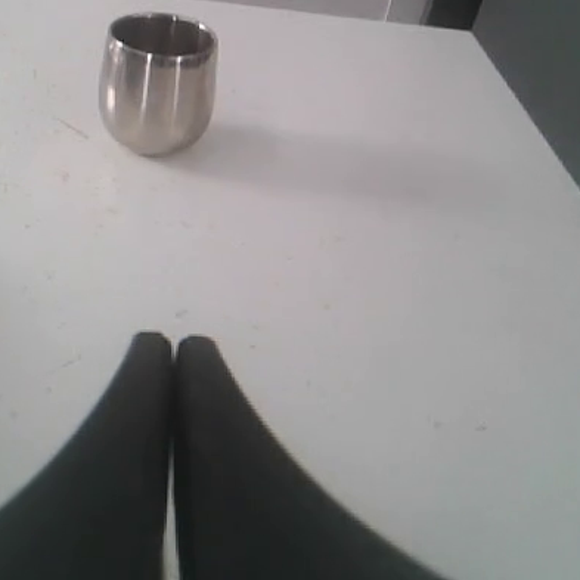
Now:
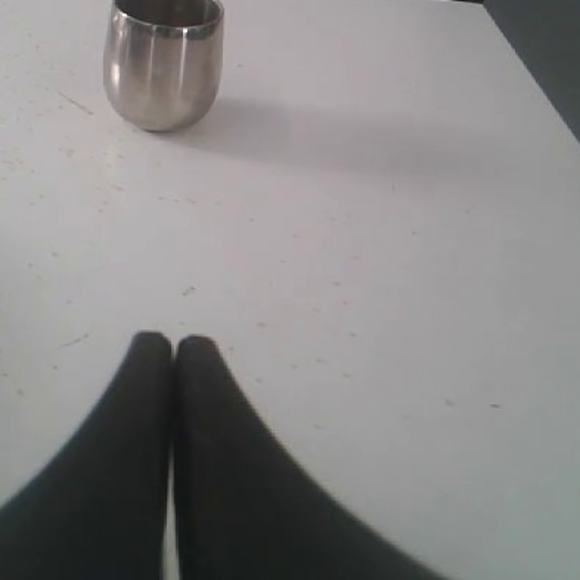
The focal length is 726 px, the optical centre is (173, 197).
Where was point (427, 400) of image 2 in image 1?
[415, 423]
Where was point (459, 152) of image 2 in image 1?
[448, 178]
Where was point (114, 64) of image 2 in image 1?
[109, 90]
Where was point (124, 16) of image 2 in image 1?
[119, 45]
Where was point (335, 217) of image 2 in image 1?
[326, 241]
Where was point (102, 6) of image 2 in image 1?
[98, 32]
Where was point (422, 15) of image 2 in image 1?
[412, 42]
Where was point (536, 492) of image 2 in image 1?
[523, 515]
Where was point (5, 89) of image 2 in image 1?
[1, 112]
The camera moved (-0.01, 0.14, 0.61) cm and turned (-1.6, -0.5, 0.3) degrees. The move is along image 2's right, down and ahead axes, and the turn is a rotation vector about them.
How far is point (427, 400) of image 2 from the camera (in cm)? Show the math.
Match in image 1: (415, 423)
Lens distortion: small
Corrected for the turn = (415, 423) rotated by (1.6, 0.5, -0.3) degrees = (421, 400)
Shift in x = 421 - 427 = -6 px, too small to triangulate
Estimated depth ~ 31.3 cm
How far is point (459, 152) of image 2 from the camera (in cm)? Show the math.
Match in image 1: (448, 178)
Lens distortion: small
Corrected for the turn = (448, 178) rotated by (1.6, 0.5, -0.3) degrees = (455, 156)
Shift in x = 455 - 459 = -4 px, too small to triangulate
Estimated depth ~ 47.4 cm
